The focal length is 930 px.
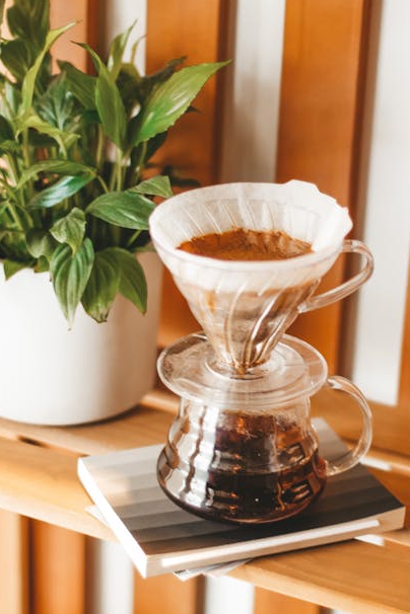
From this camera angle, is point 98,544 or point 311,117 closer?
point 311,117

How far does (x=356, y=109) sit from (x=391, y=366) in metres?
0.31

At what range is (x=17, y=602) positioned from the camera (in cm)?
137

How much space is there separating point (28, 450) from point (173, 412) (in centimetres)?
17

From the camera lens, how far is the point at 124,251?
3.06 ft

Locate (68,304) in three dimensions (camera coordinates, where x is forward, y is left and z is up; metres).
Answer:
(0.86, 0.13, 0.00)

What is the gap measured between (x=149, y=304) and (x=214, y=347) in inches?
8.1

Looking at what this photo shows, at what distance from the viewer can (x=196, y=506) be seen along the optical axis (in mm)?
850

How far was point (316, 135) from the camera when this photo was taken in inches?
40.6

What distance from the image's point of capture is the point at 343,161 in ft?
3.36

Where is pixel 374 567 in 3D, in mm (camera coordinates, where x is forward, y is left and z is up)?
(841, -154, -237)

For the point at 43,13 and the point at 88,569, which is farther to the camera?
the point at 88,569

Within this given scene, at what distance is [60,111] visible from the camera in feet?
3.14

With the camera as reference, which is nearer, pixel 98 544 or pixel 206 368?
pixel 206 368

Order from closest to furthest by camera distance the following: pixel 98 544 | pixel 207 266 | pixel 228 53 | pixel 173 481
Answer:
pixel 207 266 < pixel 173 481 < pixel 228 53 < pixel 98 544

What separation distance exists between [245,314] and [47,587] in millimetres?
789

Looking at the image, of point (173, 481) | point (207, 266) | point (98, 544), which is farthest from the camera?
point (98, 544)

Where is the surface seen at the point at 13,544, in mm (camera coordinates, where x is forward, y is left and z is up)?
(1340, 274, -341)

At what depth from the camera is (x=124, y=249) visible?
94cm

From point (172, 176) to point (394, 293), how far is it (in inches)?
11.4

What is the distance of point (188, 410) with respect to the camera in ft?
2.85

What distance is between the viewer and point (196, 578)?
1283mm

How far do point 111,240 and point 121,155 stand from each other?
94 mm
